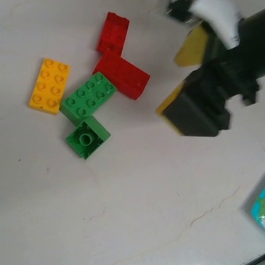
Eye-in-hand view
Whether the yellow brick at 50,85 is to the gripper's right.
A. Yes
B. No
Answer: B.
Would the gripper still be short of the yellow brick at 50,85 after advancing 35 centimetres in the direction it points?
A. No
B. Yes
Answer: A.
